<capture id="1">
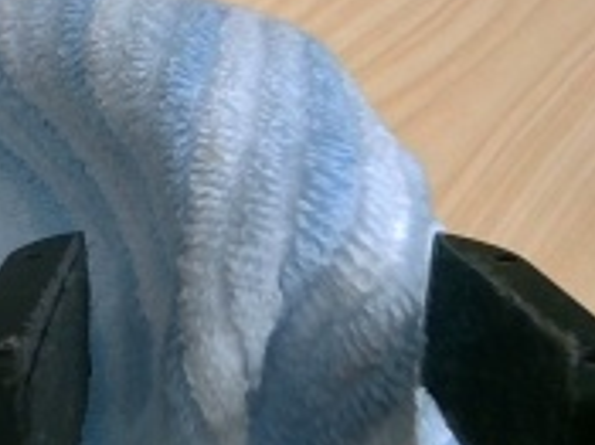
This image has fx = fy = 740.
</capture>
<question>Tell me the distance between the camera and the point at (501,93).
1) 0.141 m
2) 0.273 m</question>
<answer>2</answer>
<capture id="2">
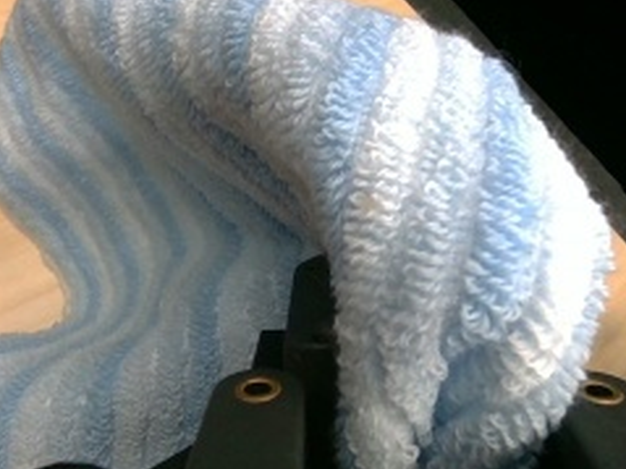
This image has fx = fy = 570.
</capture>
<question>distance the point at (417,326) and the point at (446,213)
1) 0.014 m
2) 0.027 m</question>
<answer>1</answer>
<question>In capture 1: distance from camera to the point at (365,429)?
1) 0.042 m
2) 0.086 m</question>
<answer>2</answer>
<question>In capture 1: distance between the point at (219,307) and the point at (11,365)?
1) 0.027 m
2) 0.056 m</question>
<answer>1</answer>
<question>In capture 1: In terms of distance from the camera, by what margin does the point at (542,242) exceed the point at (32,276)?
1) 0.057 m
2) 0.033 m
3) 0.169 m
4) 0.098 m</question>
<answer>3</answer>
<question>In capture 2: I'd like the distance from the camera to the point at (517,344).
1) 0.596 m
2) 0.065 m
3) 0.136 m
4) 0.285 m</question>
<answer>2</answer>
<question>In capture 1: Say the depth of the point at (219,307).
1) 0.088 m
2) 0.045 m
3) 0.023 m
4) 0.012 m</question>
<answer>1</answer>
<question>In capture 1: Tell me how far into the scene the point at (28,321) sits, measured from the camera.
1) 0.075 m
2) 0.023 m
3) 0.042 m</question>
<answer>1</answer>
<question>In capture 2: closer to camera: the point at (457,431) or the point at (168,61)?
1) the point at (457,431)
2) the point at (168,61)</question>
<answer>1</answer>
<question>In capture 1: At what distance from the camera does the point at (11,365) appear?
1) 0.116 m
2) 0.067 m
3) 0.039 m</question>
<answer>2</answer>
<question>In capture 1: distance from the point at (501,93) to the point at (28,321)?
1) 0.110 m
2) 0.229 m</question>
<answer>2</answer>
